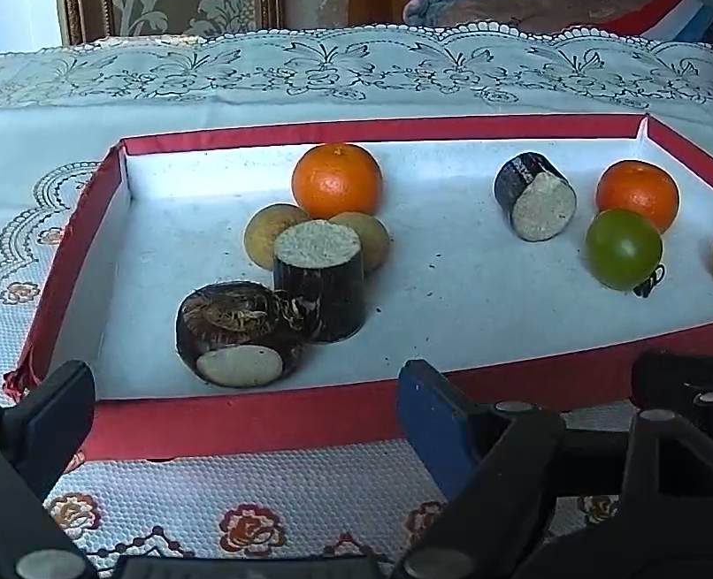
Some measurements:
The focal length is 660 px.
The distance between the lens and the red-walled tray at 69,280 is 227 mm.
The camera sees point 535,185 at a depth of 291 mm.
The image puts the brown root at 241,333 at a depth of 209 mm.
The Euclidean distance from point 620,358 to point 535,185 measures 112 mm.
Measured from the camera, the farther of point 616,218 and the dark cane stub at 318,278 is point 616,218.
Seen from the camera, point 289,245 lies at a depth of 238 mm.
Point 620,358 has a depth from the camera of 203 mm.
Looking through the camera, point 184,517 is about 178 mm away.
